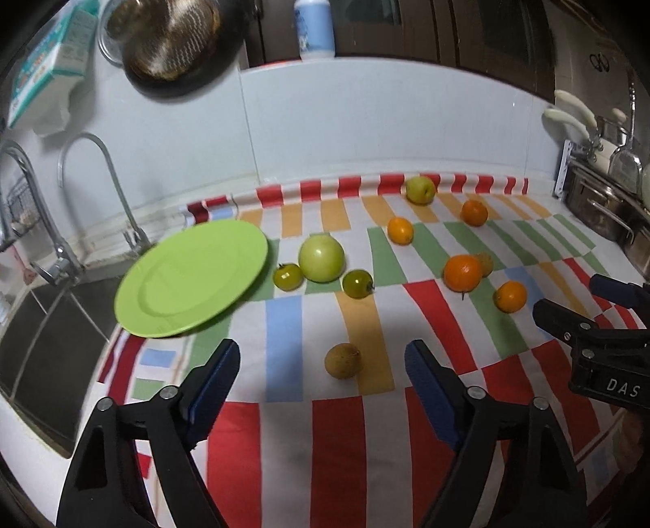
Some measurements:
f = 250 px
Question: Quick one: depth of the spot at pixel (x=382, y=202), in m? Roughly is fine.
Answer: about 0.40 m

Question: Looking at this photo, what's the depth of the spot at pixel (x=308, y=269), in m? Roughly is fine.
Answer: about 0.25 m

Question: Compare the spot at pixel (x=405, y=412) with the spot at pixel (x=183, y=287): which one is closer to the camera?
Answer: the spot at pixel (x=405, y=412)

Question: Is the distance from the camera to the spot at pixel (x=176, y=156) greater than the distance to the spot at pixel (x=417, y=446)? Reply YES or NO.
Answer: YES

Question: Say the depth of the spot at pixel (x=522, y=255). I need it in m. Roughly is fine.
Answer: about 0.26 m

